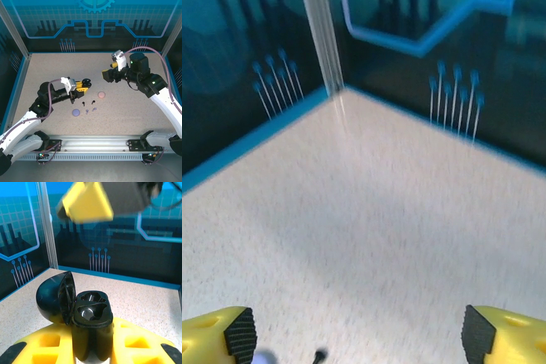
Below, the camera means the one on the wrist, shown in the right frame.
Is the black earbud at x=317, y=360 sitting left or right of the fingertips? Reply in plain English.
The lateral correction needed for the black earbud at x=317, y=360 is to the left.

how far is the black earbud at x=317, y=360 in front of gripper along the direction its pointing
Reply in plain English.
Along the gripper's pointing direction, the black earbud at x=317, y=360 lies ahead of the fingertips by 22.4 centimetres.

